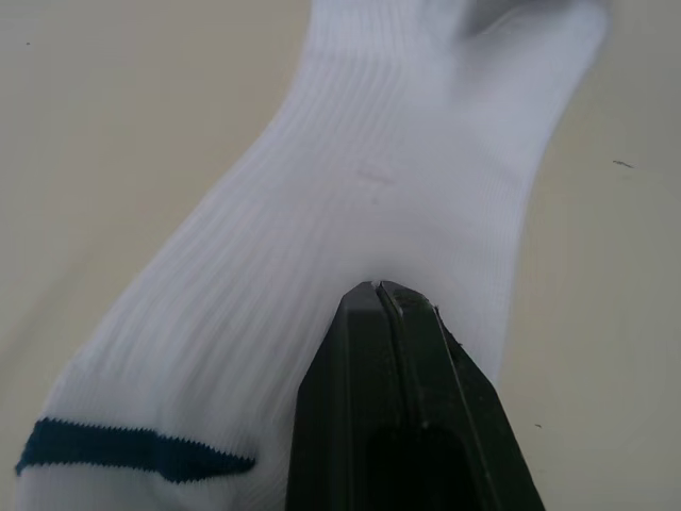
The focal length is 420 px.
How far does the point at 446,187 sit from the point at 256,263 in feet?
0.174

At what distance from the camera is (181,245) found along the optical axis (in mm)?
98

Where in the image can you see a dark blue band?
[129, 450]

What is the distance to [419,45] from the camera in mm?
135

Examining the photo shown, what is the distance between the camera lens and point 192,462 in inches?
2.88

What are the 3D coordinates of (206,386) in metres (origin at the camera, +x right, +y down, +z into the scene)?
(-0.025, 0.025, 0.078)

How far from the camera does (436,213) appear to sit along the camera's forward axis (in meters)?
0.106

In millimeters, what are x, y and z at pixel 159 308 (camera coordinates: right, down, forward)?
(-37, 11, 86)

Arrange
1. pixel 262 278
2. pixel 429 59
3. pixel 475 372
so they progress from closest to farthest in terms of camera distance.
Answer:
pixel 475 372
pixel 262 278
pixel 429 59

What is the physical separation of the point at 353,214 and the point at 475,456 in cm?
6.4

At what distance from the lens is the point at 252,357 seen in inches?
3.22

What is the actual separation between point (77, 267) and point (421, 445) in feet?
0.342

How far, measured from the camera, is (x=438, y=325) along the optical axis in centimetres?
6.9

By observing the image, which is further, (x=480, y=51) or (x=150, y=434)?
(x=480, y=51)

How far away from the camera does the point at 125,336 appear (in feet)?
0.274

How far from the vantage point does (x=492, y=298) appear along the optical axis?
9.8 cm

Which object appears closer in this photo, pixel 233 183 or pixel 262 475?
pixel 262 475
